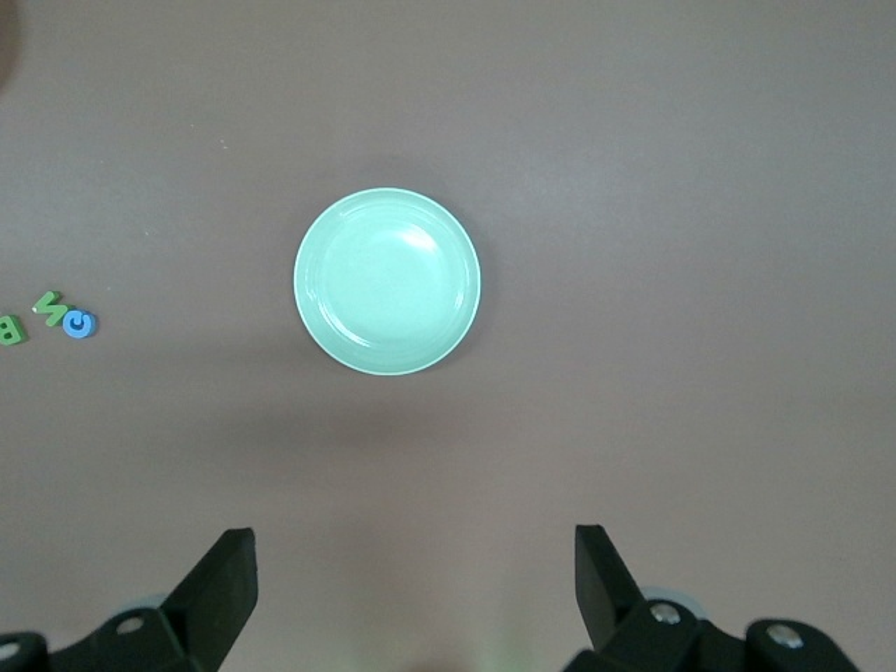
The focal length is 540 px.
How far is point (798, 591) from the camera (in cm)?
65.2
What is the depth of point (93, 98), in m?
0.572
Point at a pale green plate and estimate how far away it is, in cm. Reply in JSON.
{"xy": [387, 266], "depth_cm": 59.5}
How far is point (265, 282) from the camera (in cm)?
60.1
